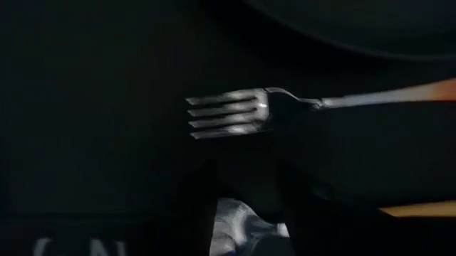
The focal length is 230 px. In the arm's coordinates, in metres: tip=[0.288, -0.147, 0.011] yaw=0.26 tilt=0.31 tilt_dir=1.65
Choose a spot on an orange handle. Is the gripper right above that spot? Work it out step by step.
Orange handle: pixel (420, 208)
Where the gripper would land: (247, 164)
Offset right in the picture ≈ 0.101 m
Offset up in the picture ≈ -0.028 m
Picture right, in the arm's axes = (cos(yaw), sin(yaw)) = (cos(0.26), sin(0.26)) = (0.966, 0.257)
Picture up, in the arm's axes = (-sin(yaw), cos(yaw)) = (-0.257, 0.966)
Move = offset right × picture right + offset up × picture up = 0.101 × (0.966, 0.257) + (-0.028) × (-0.257, 0.966) = (0.105, -0.001) m
Target = tip + move = (0.288, -0.147) + (0.105, -0.001) = (0.393, -0.148) m
Distance to move = √(0.105² + (-0.001)²) = 0.105 m
Lined up (within 0.02 m)? 0.105 ≥ 0.02, so no
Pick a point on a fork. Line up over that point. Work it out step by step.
Fork: pixel (228, 113)
Where the gripper would land: (247, 164)
Offset right in the picture ≈ -0.011 m
Offset up in the picture ≈ 0.027 m
Picture right, in the arm's axes = (cos(yaw), sin(yaw)) = (cos(0.26), sin(0.26)) = (0.966, 0.257)
Picture up, in the arm's axes = (-sin(yaw), cos(yaw)) = (-0.257, 0.966)
Move = offset right × picture right + offset up × picture up = -0.011 × (0.966, 0.257) + 0.027 × (-0.257, 0.966) = (-0.018, 0.023) m
Target = tip + move = (0.288, -0.147) + (-0.018, 0.023) = (0.270, -0.124) m
Distance to move = √((-0.018)² + 0.023²) = 0.029 m
Lined up before the move (within 0.02 m)? 0.029 ≥ 0.02, so no
